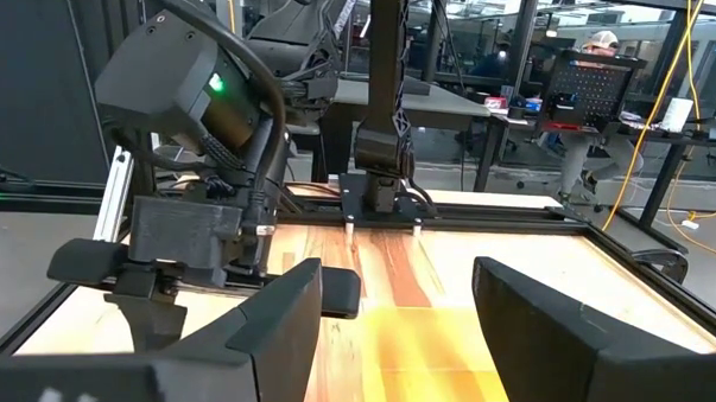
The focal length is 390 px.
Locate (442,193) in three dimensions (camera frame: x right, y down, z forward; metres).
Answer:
(0.166, -0.014, 0.754)

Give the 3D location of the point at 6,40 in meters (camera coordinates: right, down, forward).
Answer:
(-1.977, -0.900, 2.204)

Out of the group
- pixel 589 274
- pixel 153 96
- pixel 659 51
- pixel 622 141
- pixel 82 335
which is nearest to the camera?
pixel 153 96

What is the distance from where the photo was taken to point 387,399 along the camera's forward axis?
0.319m

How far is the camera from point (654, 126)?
2.463 meters

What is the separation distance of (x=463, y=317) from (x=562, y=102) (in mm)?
2168

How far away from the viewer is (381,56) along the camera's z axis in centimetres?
49.9

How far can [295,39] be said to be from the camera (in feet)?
0.943

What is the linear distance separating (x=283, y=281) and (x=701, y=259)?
346.1 cm

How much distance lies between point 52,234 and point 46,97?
242.6 centimetres

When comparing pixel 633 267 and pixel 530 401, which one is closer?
pixel 530 401

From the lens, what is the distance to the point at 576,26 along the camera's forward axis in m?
3.436

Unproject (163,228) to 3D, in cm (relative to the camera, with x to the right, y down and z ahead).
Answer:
(-10.4, 1.5, 20.7)

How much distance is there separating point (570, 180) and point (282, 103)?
3205 millimetres

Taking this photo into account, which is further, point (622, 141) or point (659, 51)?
point (659, 51)

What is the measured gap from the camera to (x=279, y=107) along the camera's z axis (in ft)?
0.685

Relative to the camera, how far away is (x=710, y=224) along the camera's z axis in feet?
10.425

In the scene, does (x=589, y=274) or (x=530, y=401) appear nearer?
(x=530, y=401)

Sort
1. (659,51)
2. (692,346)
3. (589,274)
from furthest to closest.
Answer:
1. (659,51)
2. (589,274)
3. (692,346)

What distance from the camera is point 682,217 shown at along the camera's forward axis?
10.643 ft

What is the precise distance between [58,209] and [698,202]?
468.3 cm

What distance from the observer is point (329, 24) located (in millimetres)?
300

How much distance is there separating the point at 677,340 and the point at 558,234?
0.254 metres
